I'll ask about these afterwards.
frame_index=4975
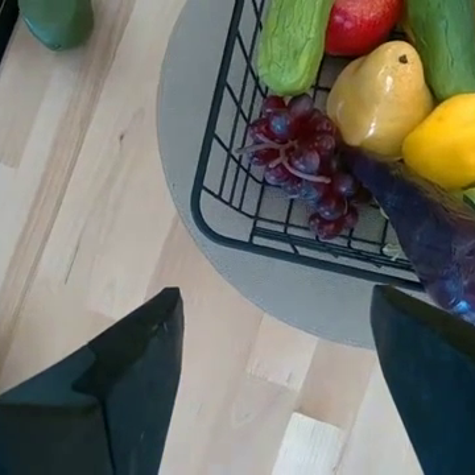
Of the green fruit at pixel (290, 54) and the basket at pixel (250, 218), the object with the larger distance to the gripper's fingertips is the basket.
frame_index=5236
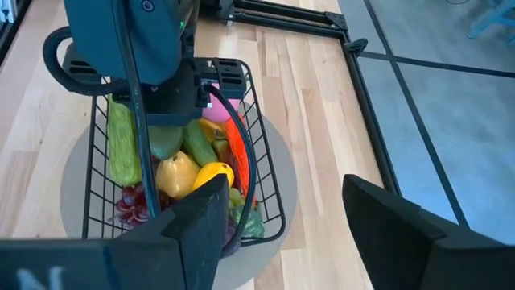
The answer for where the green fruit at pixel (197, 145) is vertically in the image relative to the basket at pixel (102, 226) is up.
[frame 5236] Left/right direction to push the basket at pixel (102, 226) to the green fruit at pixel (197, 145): right.
